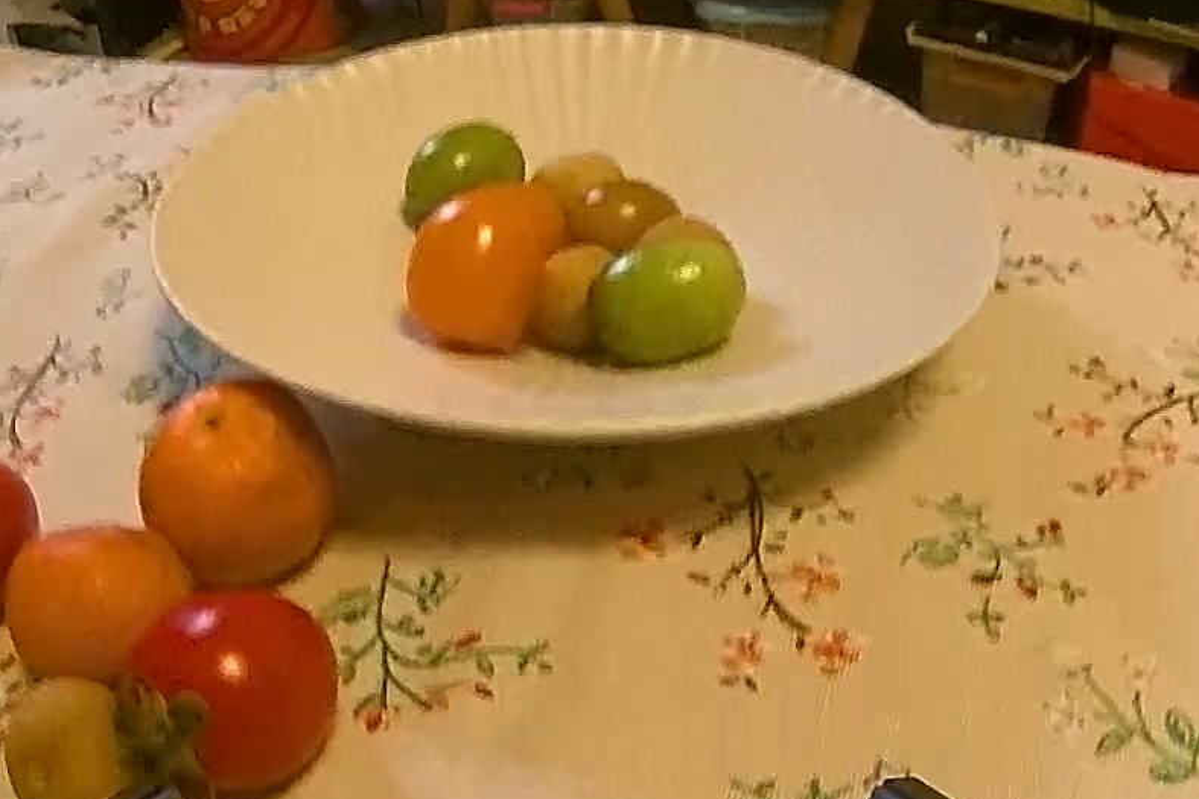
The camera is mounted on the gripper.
(1) In a photo editor, should I drag the yellowish fruit located at x=563, y=321 right or left to bring it horizontally closer to the orange located at x=233, y=480?
Solution: Left
(2) Is there more horizontal room between the white plate located at x=851, y=206 and the right edge of the photo than between it and the left edge?
Solution: No
(3) If the yellowish fruit located at x=563, y=321 stays put and the orange located at x=233, y=480 is nudged so they touch, which way is the orange located at x=233, y=480 nudged, left or right, as the camera sees it?
Solution: Right
